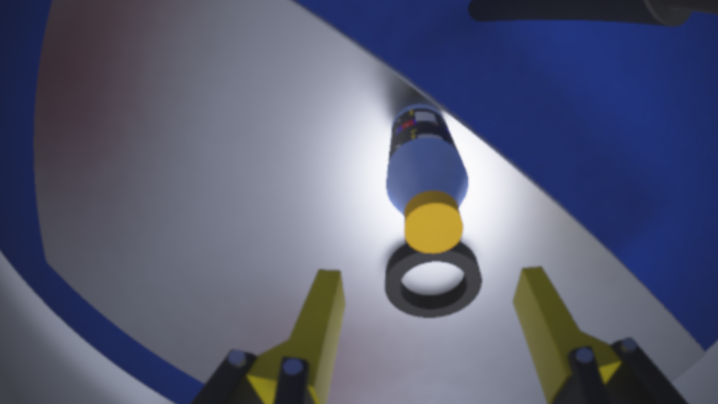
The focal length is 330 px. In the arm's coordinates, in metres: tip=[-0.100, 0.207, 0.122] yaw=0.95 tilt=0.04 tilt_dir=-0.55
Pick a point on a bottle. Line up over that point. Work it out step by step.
Bottle: at (426, 179)
Where the gripper would land: (424, 211)
Error right in the image ≈ 0.002 m
Error up in the image ≈ 0.005 m
Image right, in the arm's axes = (cos(yaw), sin(yaw)) = (cos(0.95), sin(0.95)) = (0.582, 0.813)
Image up, in the arm's axes = (-sin(yaw), cos(yaw)) = (-0.813, 0.582)
Move = error right * image right + error up * image up = 0.002 * (0.582, 0.813) + 0.005 * (-0.813, 0.582) = (-0.003, 0.005) m
New position = tip + move = (-0.100, 0.207) + (-0.003, 0.005) = (-0.103, 0.212) m
Length of the move = sqrt((-0.003)^2 + 0.005^2) = 0.006 m
Lined up before the move (within 0.02 m)? 0.006 < 0.02, so yes
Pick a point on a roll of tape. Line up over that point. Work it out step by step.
Roll of tape: at (432, 301)
Where the gripper would land: (424, 211)
Error right in the image ≈ 0.026 m
Error up in the image ≈ -0.220 m
Image right, in the arm's axes = (cos(yaw), sin(yaw)) = (cos(0.95), sin(0.95)) = (0.582, 0.813)
Image up, in the arm's axes = (-sin(yaw), cos(yaw)) = (-0.813, 0.582)
Move = error right * image right + error up * image up = 0.026 * (0.582, 0.813) + (-0.220) * (-0.813, 0.582) = (0.194, -0.107) m
New position = tip + move = (-0.100, 0.207) + (0.194, -0.107) = (0.094, 0.100) m
Length of the move = sqrt(0.194^2 + (-0.107)^2) = 0.222 m
Lined up before the move (within 0.02 m)? 0.222 >= 0.02, so no
